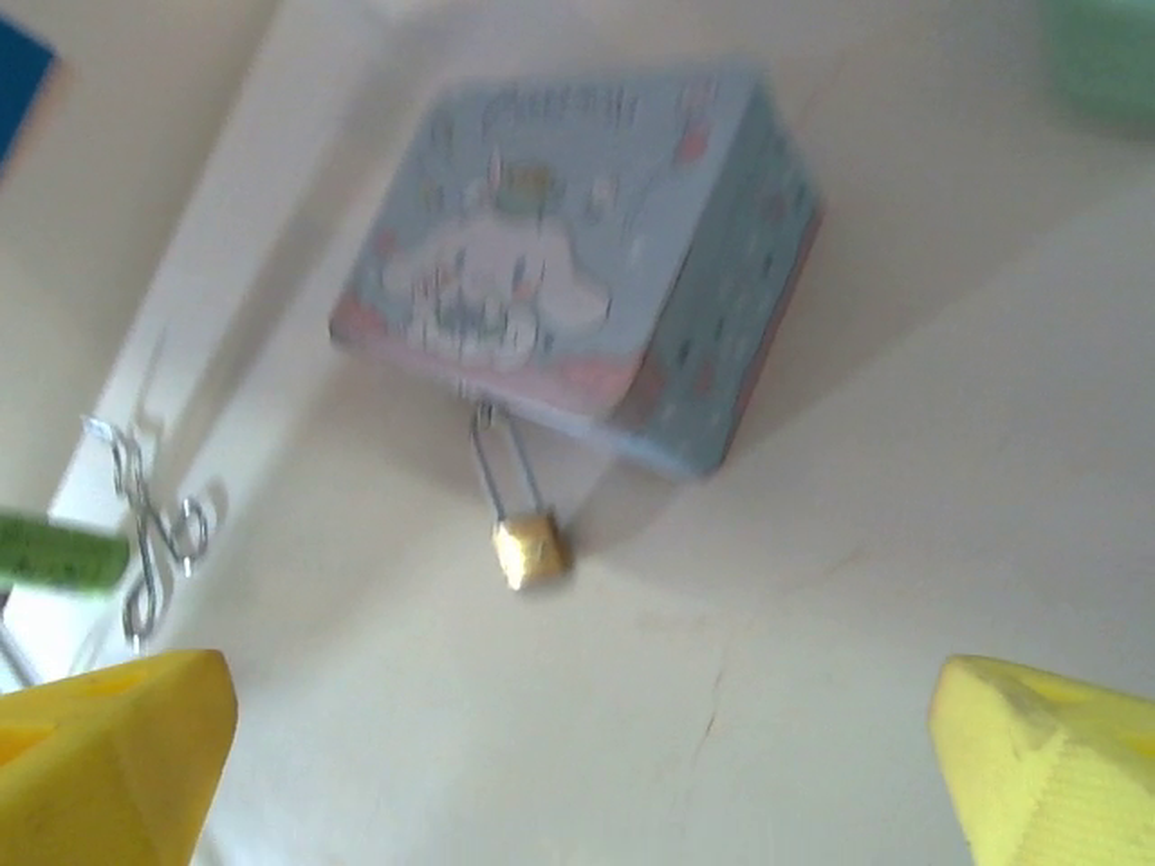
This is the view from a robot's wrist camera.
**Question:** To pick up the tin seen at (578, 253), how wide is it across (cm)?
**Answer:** 12.5 centimeters

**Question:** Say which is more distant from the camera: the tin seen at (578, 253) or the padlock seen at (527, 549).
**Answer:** the padlock

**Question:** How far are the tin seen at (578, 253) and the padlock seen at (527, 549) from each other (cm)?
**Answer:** 11.8 centimeters

